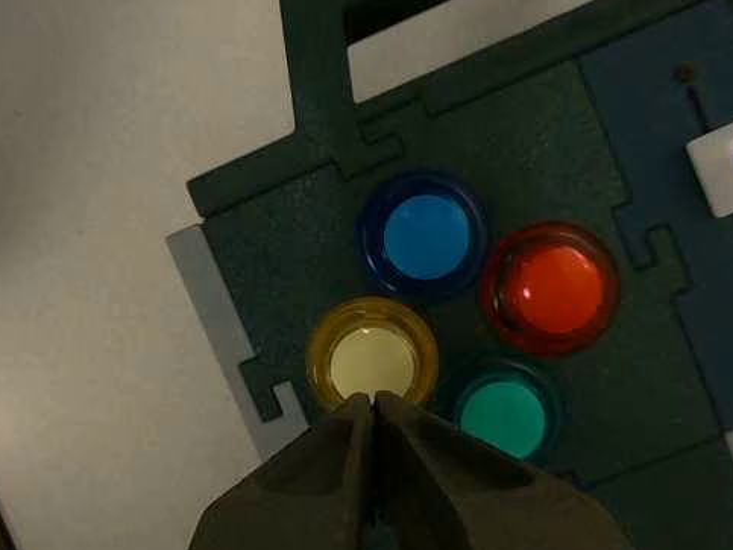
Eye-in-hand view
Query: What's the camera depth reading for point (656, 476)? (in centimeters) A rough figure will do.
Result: ~16 centimeters
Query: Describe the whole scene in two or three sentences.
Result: A dark green board with interlocking, puzzle-like edges lies on a pale surface, with four round pieces on it in blue, red, yellow and green. A blue section with a white piece on it adjoins the board on the right. The dark gripper reaches in from the bottom of the view, with its tip near the yellow and green pieces.
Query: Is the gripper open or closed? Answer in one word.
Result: Closed
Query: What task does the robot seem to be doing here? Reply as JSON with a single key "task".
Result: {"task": "pressing a button on a board"}
